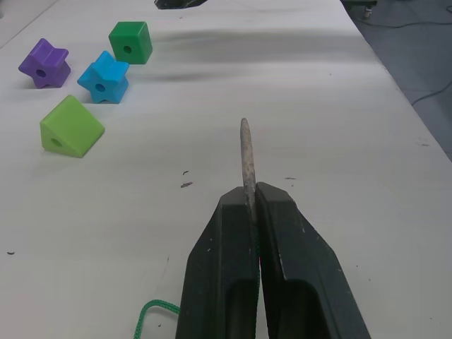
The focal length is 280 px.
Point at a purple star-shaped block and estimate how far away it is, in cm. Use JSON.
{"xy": [44, 63], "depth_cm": 23.1}
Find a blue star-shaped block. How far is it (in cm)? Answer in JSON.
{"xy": [103, 78], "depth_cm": 20.9}
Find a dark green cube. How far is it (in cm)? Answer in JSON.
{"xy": [131, 42], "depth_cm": 25.1}
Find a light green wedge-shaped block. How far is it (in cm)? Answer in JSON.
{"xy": [70, 127], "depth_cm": 18.2}
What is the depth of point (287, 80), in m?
0.24
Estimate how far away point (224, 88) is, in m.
0.23
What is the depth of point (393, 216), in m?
0.15
